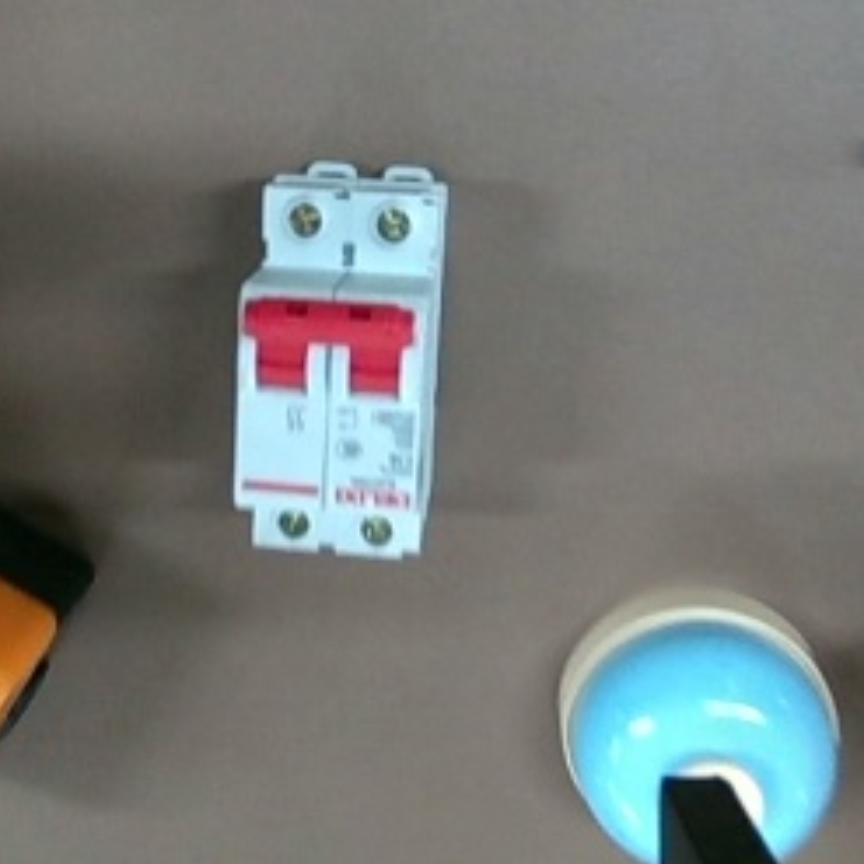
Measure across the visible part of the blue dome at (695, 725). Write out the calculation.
Actual size ~ 6.1 cm
Edges: (562, 733), (837, 718)
Size in pixels = sqrt((837 - 562)**2 + (733 - 718)**2) = 275 px
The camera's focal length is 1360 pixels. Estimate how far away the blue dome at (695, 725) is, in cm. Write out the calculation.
Distance from the camera = focal length * actual size / size in pixels = 1360 * 6.1 / 275 = 30.2 cm
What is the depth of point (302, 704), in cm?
34.1
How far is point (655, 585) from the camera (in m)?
0.32
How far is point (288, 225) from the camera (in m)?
0.27
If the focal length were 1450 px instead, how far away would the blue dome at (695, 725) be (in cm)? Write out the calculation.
Distance from the camera = focal length * actual size / size in pixels = 1450 * 6.1 / 275 = 32.2 cm
